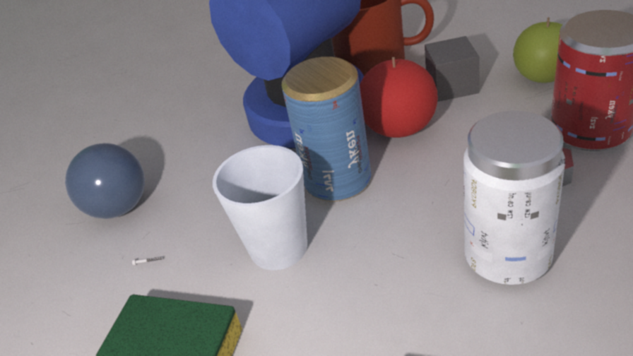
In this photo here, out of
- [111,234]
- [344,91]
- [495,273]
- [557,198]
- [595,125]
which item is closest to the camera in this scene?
[557,198]

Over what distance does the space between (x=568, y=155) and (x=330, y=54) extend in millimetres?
251

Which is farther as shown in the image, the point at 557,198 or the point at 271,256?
the point at 271,256

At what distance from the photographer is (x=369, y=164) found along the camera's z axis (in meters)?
0.60

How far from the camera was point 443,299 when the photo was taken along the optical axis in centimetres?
49.5

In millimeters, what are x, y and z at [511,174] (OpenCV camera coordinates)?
(129, -3, 420)

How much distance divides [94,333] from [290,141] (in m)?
0.27

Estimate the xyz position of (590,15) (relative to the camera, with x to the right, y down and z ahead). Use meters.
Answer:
(0.244, -0.145, 0.566)

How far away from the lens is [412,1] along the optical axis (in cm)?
71.7

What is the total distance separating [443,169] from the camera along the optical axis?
1.997ft

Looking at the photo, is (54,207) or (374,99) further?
(54,207)

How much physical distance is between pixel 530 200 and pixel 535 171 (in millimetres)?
23

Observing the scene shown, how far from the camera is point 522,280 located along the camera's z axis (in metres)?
0.48

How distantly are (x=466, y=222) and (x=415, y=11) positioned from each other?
0.45m

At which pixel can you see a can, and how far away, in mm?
(595,80), 543 mm

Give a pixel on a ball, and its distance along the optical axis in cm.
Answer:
(104,181), 58.3 cm

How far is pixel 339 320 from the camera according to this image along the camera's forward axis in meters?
0.50

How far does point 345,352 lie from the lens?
0.47 meters

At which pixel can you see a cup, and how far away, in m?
(273, 218), 0.495 m

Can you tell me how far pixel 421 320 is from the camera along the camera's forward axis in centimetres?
48.4
